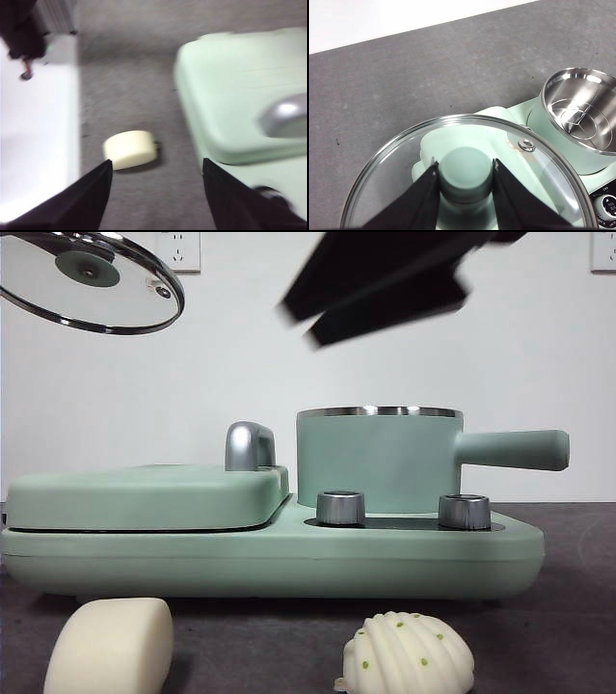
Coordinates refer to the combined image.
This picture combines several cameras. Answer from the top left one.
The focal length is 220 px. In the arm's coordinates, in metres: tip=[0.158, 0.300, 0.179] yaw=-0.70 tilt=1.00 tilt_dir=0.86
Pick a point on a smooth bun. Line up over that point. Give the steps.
Smooth bun: at (130, 149)
Going straight down, the gripper lands at: (154, 219)
Gap right in the image ~ -0.029 m
Gap up in the image ~ 0.066 m
Image right, in the arm's axes = (cos(yaw), sin(yaw)) = (cos(-0.70), sin(-0.70)) = (0.765, -0.644)
Image up, in the arm's axes = (-sin(yaw), cos(yaw)) = (0.644, 0.765)
Move = gap right * image right + gap up * image up = -0.029 * (0.765, -0.644) + 0.066 * (0.644, 0.765) = (0.020, 0.069) m
New position = tip + move = (0.158, 0.300) + (0.020, 0.069) = (0.178, 0.369) m
Distance to move = sqrt(0.020**2 + 0.069**2) = 0.072 m
Lined up to begin with (within 0.02 m)? 0.072 >= 0.02, so no
